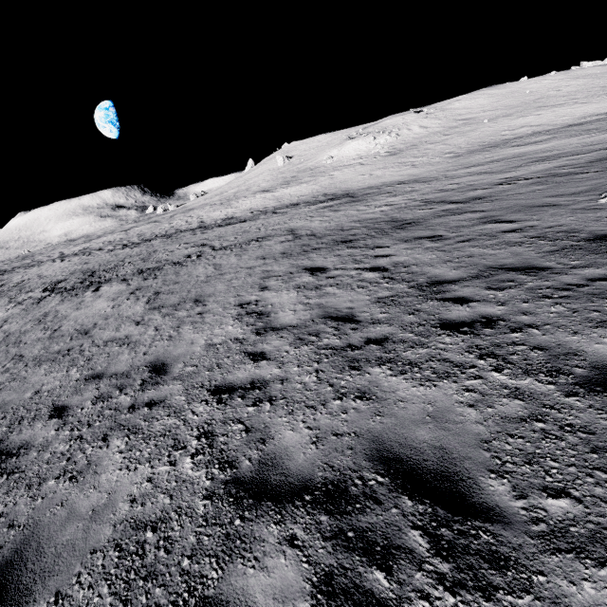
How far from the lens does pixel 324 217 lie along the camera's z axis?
19609mm

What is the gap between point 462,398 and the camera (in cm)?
368

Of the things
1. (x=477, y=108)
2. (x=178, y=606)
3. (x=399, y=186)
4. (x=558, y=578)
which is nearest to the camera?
(x=558, y=578)

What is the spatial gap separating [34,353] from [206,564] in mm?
10478

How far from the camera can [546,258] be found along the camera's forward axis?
22.3ft

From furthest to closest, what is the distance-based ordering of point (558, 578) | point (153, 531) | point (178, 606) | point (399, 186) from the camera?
point (399, 186) > point (153, 531) > point (178, 606) > point (558, 578)

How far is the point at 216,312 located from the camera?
8.95 meters

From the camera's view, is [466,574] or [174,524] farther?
[174,524]

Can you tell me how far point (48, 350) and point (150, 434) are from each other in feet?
25.0

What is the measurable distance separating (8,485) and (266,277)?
26.3 feet

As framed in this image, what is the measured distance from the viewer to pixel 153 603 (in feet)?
8.16

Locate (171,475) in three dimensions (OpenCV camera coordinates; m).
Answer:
(-1.64, 2.14, 3.77)

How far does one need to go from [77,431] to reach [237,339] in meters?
3.28

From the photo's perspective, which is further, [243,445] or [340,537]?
[243,445]

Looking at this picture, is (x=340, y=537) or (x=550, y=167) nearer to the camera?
(x=340, y=537)

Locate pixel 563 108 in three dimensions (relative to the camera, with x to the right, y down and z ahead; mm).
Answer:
(31149, -23319, 36312)

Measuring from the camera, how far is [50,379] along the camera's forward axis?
7582mm

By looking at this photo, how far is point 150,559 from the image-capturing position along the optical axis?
2.85 m

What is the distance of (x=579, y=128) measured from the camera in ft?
89.7

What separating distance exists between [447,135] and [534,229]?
42.2m

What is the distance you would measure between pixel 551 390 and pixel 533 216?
28.1 ft

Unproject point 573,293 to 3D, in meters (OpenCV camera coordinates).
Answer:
(4.60, -0.17, 5.17)

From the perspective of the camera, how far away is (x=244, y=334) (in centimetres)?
718
